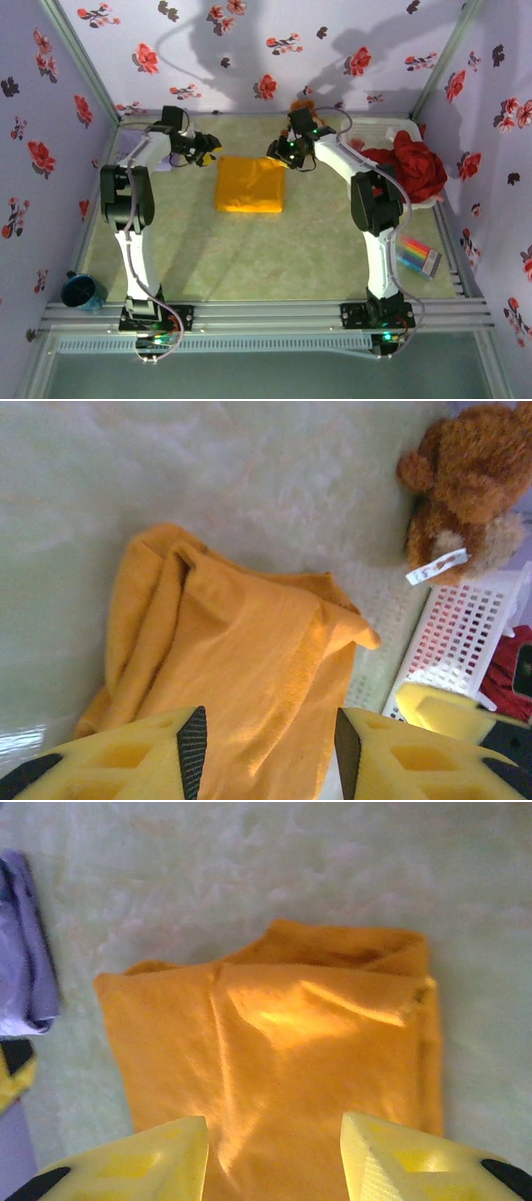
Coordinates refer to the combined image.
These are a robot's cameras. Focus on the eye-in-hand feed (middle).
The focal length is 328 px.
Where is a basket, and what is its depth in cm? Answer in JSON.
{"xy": [466, 635], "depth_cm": 42.8}
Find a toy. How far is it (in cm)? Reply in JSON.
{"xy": [466, 484], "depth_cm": 28.2}
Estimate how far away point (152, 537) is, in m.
0.13
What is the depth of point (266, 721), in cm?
21.0
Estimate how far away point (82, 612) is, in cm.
13.7
